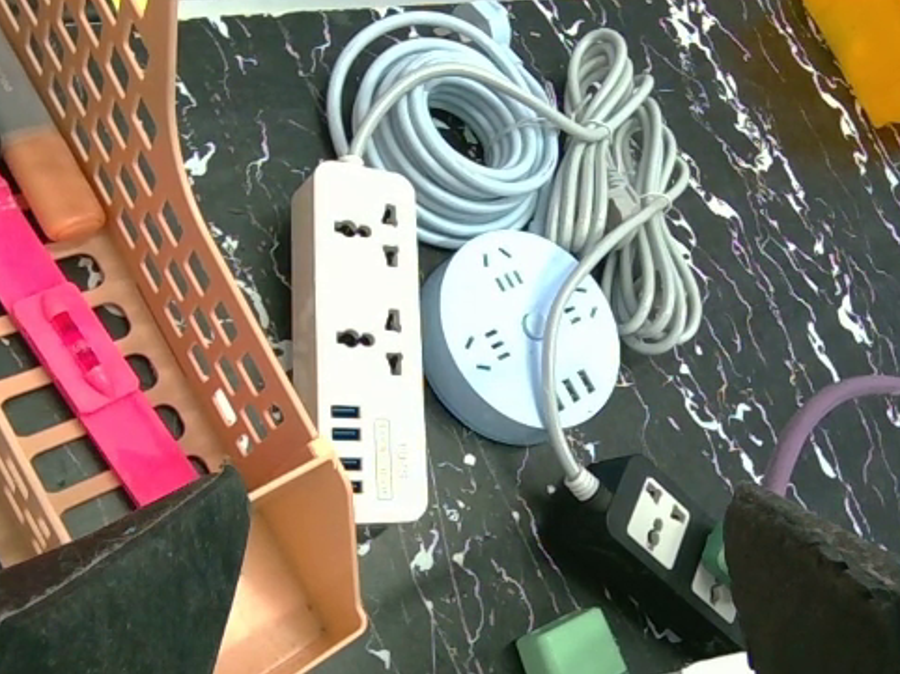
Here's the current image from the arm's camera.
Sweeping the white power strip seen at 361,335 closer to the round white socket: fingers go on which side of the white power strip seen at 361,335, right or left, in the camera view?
Left.
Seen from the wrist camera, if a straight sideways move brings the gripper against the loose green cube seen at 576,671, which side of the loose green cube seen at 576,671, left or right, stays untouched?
Right.
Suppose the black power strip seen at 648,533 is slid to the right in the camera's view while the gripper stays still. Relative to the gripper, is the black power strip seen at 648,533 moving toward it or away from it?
Away from it.
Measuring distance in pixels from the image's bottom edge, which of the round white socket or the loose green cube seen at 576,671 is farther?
The round white socket.
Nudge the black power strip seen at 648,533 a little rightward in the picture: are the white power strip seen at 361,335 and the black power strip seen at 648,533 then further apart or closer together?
Further apart.
